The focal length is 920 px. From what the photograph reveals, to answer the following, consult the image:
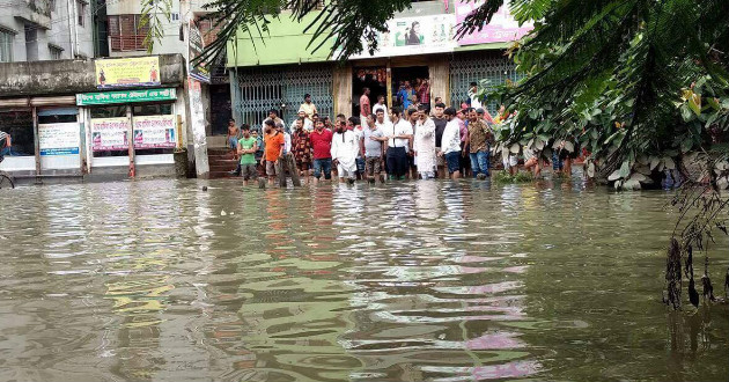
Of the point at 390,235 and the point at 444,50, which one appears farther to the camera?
the point at 444,50

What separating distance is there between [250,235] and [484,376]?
17.8 ft

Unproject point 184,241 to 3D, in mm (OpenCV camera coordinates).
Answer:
(-1583, 443, 8086)

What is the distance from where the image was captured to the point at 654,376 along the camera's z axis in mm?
3102

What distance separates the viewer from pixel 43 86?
28.4 m

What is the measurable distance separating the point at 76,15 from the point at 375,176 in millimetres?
19173

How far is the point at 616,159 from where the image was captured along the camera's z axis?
4578mm

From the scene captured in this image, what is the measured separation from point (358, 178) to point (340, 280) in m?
15.7

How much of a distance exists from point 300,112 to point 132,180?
21.8ft

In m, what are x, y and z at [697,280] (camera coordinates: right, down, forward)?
(1.88, 0.51, 5.18)

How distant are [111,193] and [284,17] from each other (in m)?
16.1

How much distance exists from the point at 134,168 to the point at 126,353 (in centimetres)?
2542

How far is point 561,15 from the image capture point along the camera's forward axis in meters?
2.79

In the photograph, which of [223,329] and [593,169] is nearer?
[223,329]

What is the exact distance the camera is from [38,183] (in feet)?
92.5

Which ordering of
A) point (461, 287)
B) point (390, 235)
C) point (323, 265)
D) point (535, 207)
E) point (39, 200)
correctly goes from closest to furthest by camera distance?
point (461, 287) < point (323, 265) < point (390, 235) < point (535, 207) < point (39, 200)

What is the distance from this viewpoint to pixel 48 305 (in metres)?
4.98

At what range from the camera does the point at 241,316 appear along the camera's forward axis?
442cm

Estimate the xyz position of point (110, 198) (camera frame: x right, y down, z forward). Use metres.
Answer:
(-4.51, 0.13, 16.31)

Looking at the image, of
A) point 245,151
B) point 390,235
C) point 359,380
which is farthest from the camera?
point 245,151

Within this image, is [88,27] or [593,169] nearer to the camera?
[593,169]

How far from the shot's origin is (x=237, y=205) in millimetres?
12797

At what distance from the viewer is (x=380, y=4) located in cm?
288
